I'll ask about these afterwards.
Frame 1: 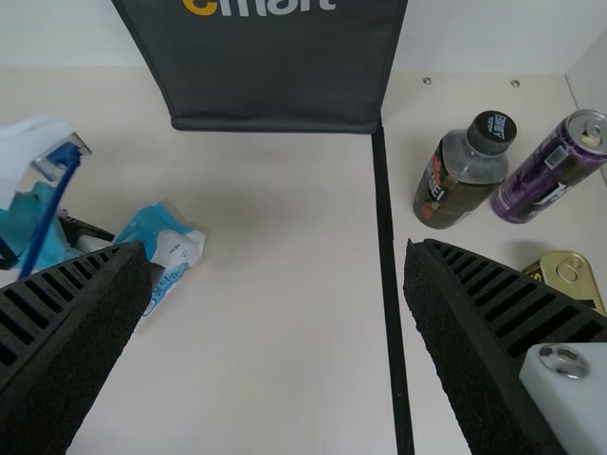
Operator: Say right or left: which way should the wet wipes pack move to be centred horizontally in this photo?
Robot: right
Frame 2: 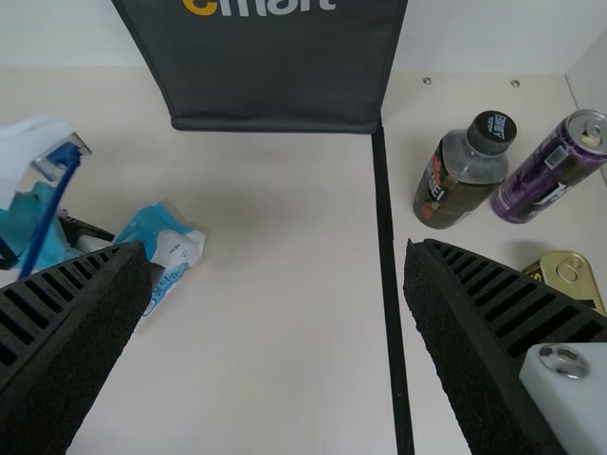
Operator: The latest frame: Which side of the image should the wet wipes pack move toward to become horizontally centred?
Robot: right
